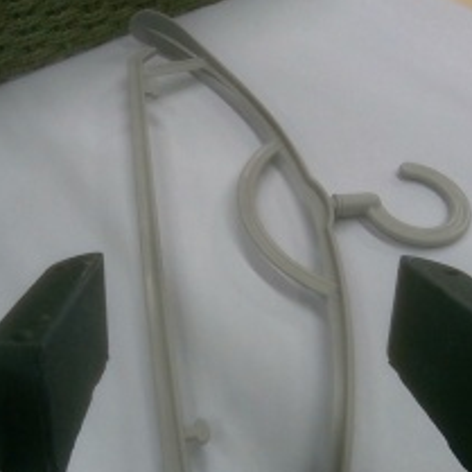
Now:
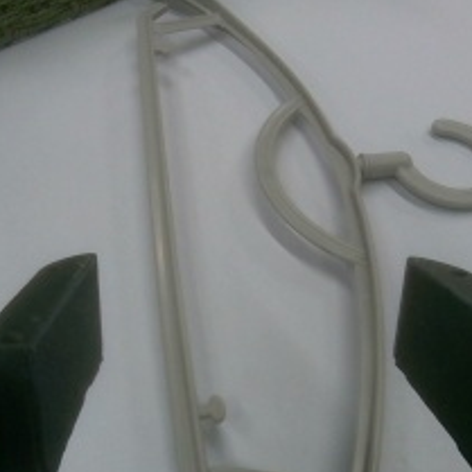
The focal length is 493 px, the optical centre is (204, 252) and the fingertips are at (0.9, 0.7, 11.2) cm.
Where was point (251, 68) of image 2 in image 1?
[234, 111]
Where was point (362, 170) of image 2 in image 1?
[335, 209]
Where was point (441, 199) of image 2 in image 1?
[406, 237]
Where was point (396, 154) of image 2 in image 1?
[366, 195]
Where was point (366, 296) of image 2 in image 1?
[338, 327]
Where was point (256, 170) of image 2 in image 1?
[238, 207]
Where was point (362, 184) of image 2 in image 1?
[335, 221]
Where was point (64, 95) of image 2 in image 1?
[57, 132]
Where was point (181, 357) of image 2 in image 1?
[169, 383]
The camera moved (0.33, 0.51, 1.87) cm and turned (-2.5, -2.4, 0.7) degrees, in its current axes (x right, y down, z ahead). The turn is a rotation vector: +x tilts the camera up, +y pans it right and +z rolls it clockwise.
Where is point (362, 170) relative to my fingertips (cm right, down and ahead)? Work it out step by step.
Same point in image 1: (335, 209)
Lens distortion: small
Corrected for the turn = (335, 209) rotated by (2.5, 2.4, -0.7) degrees = (357, 185)
Disparity in y = 185 − 170 = 15 px
Pixels from centre = 185 − 252 = -67 px
Depth = (focal length × move down − pixels from centre × move ahead) / disparity = (493 × 0.51 − (-67) × 1.87) / 15 = (251.43 − (-125.29)) / 15 = 376.72 / 15 = 25.1 cm
Right of the camera = (x − centre x) × depth / focal length = (362 − 204) × 25.1 / 493 = 8.0 cm
Down from the camera = (y − centre y) × depth / focal length = (170 − 252) × 25.1 / 493 = -4.2 cm
Offset = (right, down, depth) − fingertips = (8.0, -4.2, 25.1) − (0.9, 0.7, 11.2) = (7.1, -4.9, 13.9) cm
Between the fingers? no
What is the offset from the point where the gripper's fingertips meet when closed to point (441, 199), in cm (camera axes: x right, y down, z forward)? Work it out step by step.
Same point in image 1: (406, 237)
Lens distortion: small
Corrected for the turn = (406, 237) rotated by (2.5, 2.4, -0.7) degrees = (431, 212)
Disparity in y = 212 − 199 = 13 px
Pixels from centre = 212 − 252 = -40 px
Depth = (focal length × move down − pixels from centre × move ahead) / disparity = (493 × 0.51 − (-40) × 1.87) / 13 = (251.43 − (-74.8)) / 13 = 326.23 / 13 = 25.1 cm
Right of the camera = (x − centre x) × depth / focal length = (441 − 204) × 25.1 / 493 = 12.1 cm
Down from the camera = (y − centre y) × depth / focal length = (199 − 252) × 25.1 / 493 = -2.7 cm
Offset = (right, down, depth) − fingertips = (12.1, -2.7, 25.1) − (0.9, 0.7, 11.2) = (11.2, -3.4, 13.9) cm
Between the fingers? no
